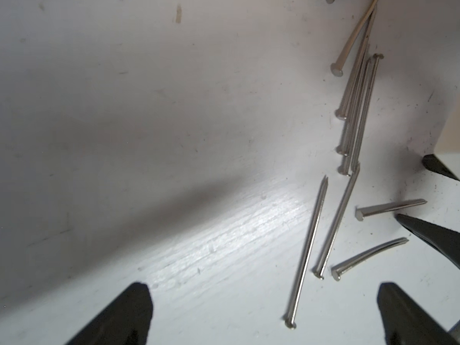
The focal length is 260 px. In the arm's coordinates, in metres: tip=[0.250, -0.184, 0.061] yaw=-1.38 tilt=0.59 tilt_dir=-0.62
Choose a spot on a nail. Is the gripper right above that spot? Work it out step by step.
Nail: pixel (289, 316)
Spot straight below the gripper: (226, 239)
Offset right in the picture ≈ 0.041 m
Offset up in the picture ≈ -0.054 m
Picture right, in the arm's axes = (cos(yaw), sin(yaw)) = (cos(-1.38), sin(-1.38)) = (0.190, -0.982)
Picture up, in the arm's axes = (-sin(yaw), cos(yaw)) = (0.982, 0.190)
Move = offset right × picture right + offset up × picture up = 0.041 × (0.190, -0.982) + (-0.054) × (0.982, 0.190) = (-0.045, -0.051) m
Target = tip + move = (0.250, -0.184) + (-0.045, -0.051) = (0.205, -0.235) m
Distance to move = √((-0.045)² + (-0.051)²) = 0.068 m
Lined up (within 0.02 m)? 0.068 ≥ 0.02, so no
